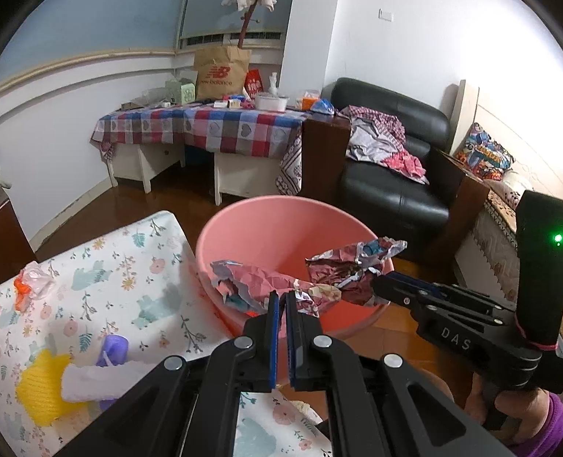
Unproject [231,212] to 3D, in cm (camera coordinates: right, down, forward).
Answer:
(-6.4, -2.1, 28.5)

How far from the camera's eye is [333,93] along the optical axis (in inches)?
45.82

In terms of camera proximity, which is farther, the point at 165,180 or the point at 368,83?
the point at 165,180

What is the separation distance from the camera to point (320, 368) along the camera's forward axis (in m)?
0.064

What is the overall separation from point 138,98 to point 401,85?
1685 mm

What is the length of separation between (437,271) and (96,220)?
1.943 m

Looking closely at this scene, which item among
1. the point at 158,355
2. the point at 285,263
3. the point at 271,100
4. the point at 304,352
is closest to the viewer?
the point at 304,352

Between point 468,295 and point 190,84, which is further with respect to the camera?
point 190,84

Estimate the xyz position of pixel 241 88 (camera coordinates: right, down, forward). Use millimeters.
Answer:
(-247, -870, 1190)

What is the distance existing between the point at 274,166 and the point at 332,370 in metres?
1.009

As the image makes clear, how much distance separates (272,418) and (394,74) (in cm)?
170.4

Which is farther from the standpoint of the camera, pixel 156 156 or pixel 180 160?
pixel 180 160

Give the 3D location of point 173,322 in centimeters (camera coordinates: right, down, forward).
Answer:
(-10.7, 9.1, 19.1)

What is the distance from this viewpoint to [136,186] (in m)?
1.307

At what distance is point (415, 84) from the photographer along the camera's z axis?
1089 mm

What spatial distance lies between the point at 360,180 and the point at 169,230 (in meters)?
0.779

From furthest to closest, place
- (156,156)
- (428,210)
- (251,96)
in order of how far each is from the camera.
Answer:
(251,96)
(156,156)
(428,210)

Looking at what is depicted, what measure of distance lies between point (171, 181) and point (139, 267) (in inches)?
53.30

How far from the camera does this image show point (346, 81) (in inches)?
45.02

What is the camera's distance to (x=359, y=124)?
3.472ft

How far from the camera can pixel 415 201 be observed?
843mm

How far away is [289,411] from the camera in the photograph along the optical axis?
0.138 m

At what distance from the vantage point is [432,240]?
90.6cm
